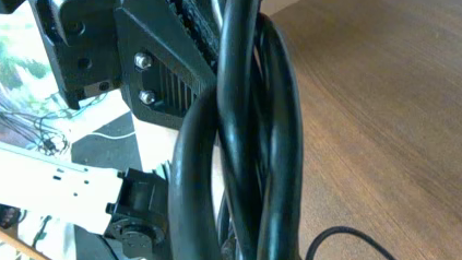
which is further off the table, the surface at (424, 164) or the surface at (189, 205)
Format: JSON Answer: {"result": "surface at (189, 205)"}
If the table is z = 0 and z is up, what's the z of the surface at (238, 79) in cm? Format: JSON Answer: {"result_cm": 41}
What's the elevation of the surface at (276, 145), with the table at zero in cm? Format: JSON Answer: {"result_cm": 39}
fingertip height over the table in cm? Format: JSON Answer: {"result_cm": 36}
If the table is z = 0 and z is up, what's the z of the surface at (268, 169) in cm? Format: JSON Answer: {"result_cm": 39}
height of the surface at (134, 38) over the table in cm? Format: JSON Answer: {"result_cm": 39}
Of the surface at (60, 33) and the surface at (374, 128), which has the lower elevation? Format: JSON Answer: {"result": "surface at (374, 128)"}
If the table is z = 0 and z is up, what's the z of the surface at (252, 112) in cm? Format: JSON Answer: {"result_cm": 40}
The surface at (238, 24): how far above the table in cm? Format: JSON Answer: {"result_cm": 41}
